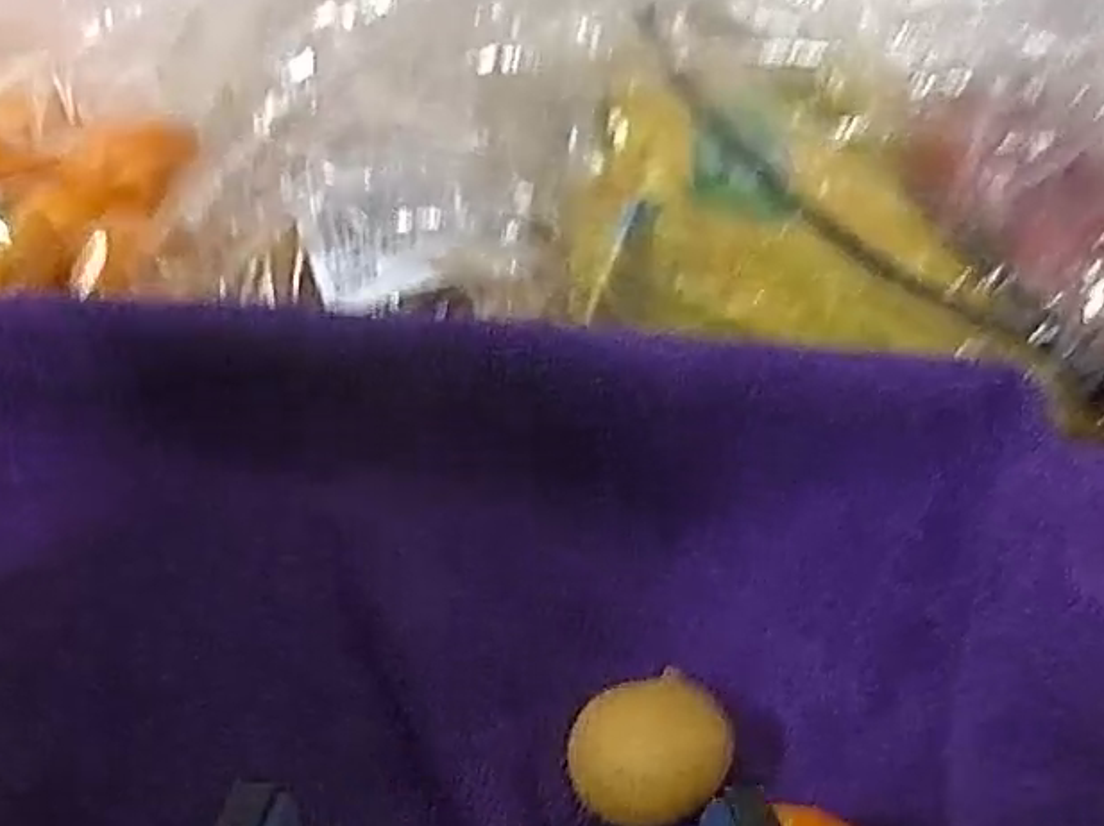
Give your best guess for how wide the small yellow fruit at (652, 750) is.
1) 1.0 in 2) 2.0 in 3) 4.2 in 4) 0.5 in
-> 1
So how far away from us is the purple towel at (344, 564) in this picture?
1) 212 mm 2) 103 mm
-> 1
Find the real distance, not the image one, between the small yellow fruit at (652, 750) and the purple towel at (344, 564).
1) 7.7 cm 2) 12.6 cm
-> 1
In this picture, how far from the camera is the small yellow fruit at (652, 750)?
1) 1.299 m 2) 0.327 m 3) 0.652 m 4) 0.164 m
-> 4
